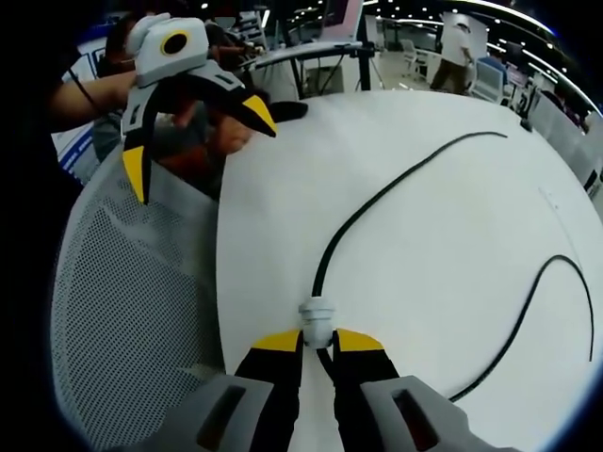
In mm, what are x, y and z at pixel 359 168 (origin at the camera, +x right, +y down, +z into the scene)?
(66, -89, 255)

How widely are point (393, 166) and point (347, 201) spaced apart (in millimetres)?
96

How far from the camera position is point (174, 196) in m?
0.225

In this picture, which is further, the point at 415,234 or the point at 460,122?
the point at 460,122

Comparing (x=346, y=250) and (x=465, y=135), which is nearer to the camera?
(x=346, y=250)

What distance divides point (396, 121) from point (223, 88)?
32.2cm

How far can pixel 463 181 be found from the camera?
0.719 feet

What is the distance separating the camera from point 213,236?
261mm

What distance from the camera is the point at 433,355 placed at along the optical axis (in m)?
0.123

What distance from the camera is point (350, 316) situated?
0.157 meters

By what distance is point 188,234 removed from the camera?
9.09 inches

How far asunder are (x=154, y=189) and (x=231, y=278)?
0.527ft

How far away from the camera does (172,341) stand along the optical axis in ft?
0.505

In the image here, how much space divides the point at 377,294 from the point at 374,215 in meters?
0.088

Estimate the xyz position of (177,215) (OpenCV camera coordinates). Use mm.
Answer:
(-179, -25, 224)

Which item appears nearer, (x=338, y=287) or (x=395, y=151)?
(x=338, y=287)

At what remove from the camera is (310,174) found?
0.853ft

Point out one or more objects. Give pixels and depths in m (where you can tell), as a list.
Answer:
- table [443,282]: 0.156 m
- white cable gland [318,314]
